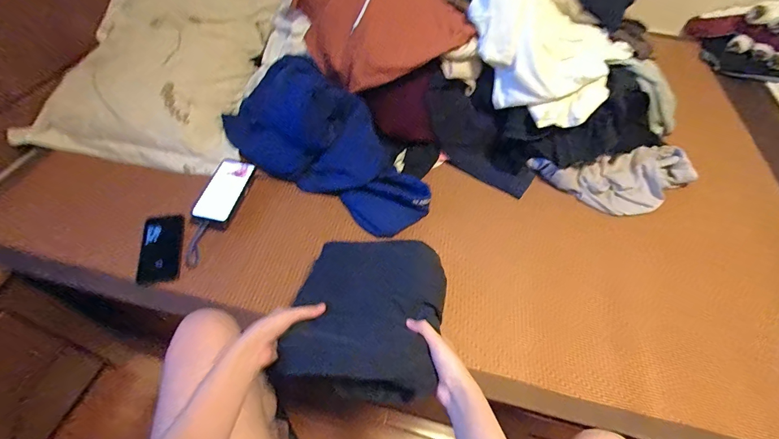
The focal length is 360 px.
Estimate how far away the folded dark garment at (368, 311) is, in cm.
56.8
